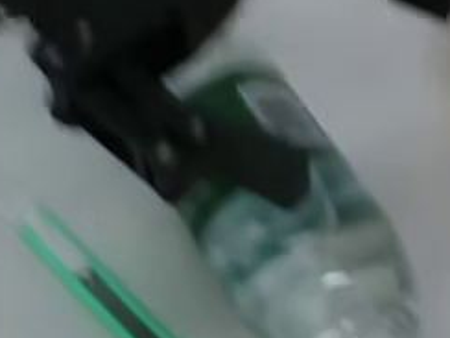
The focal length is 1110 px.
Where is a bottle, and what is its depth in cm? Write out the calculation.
Location: (316, 276)
Opposite edges: (239, 311), (388, 220)
Size in pixels = √((388 − 239)² + (311 − 220)²) = 175 px
Actual size ≈ 5.6 cm
Distance = focal length × actual size / size in pixels = 1110 × 5.6 / 175 = 35.5 cm
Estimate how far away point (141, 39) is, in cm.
29.5
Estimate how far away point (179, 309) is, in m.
0.417
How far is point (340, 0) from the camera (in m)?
0.489
